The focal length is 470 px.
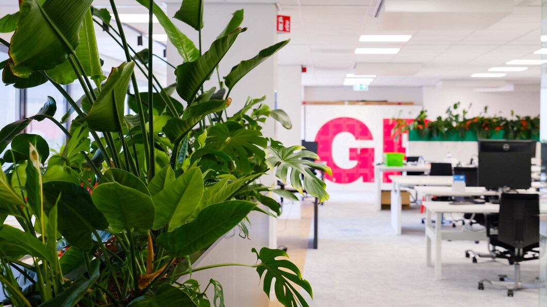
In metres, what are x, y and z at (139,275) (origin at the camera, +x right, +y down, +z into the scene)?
(-0.32, 0.29, 1.13)

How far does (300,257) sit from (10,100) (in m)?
4.99

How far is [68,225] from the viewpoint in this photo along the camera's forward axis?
0.93m

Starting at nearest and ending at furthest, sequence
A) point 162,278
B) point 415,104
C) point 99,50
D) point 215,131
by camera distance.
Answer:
point 162,278 < point 215,131 < point 99,50 < point 415,104

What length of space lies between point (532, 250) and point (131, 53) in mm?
7267

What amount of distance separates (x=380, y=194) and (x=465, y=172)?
2.96 m

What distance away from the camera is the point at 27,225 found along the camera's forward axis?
1.10 meters

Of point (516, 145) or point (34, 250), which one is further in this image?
point (516, 145)

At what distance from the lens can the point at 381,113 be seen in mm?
13211

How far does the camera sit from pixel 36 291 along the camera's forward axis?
1.07 m

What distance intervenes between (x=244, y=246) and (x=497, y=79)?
1105 centimetres

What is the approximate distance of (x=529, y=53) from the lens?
8.12 metres

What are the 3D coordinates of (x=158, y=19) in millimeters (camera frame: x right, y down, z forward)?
(-443, -519, 1829)

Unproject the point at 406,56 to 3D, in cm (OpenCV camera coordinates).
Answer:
(238, -175, 850)

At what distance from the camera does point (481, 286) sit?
174 inches

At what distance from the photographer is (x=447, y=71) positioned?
10656 mm

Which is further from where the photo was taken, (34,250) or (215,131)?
(215,131)

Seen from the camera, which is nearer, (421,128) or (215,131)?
(215,131)

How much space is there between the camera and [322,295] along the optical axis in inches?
167

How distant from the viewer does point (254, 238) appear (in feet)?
8.57

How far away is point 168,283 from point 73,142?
26.2 inches

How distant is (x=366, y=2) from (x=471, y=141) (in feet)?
14.6

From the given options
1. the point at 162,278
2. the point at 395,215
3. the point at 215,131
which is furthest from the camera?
the point at 395,215
